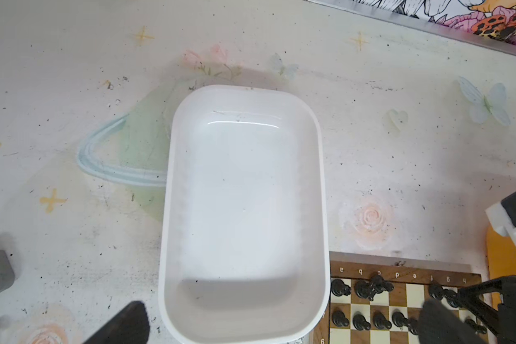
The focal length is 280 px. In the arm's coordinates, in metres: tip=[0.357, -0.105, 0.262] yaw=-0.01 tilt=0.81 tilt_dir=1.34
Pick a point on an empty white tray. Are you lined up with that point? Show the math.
Empty white tray: pixel (174, 221)
Where the gripper would land, going straight down: (234, 277)
Gap right in the image ≈ -0.067 m
Gap up in the image ≈ 0.054 m
Image right, in the arm's axes = (cos(yaw), sin(yaw)) = (cos(-0.01), sin(-0.01)) = (1.000, -0.010)
Image up, in the arm's axes = (-sin(yaw), cos(yaw)) = (0.010, 1.000)
Move = gap right × image right + gap up × image up = -0.067 × (1.000, -0.010) + 0.054 × (0.010, 1.000) = (-0.066, 0.055) m
Target = tip + move = (0.357, -0.105) + (-0.066, 0.055) = (0.291, -0.050) m
Length of the move = √((-0.066)² + 0.055²) = 0.086 m
Lined up (within 0.02 m)? 0.086 ≥ 0.02, so no
